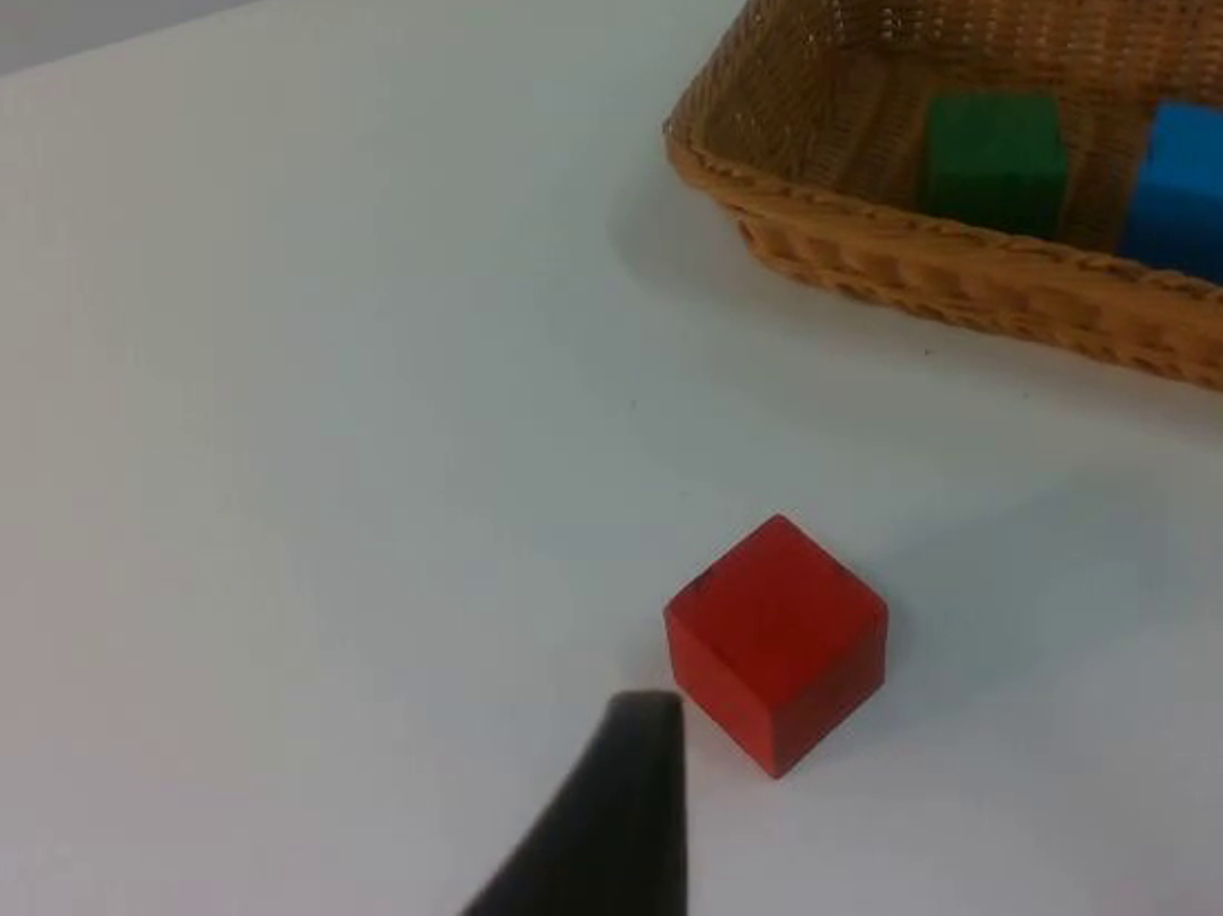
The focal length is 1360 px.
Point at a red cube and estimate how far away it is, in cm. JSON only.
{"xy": [777, 641], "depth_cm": 39.7}
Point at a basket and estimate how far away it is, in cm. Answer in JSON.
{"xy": [1001, 285], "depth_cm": 49.9}
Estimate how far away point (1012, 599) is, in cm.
46.0
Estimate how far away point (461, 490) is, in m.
0.50
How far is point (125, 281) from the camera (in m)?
0.59
